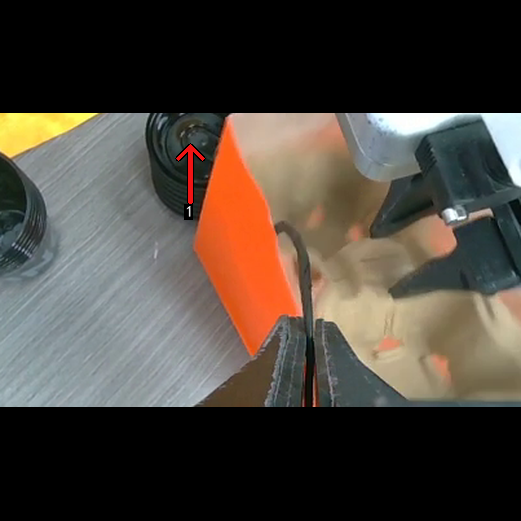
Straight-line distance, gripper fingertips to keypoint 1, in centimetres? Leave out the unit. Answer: 31.3
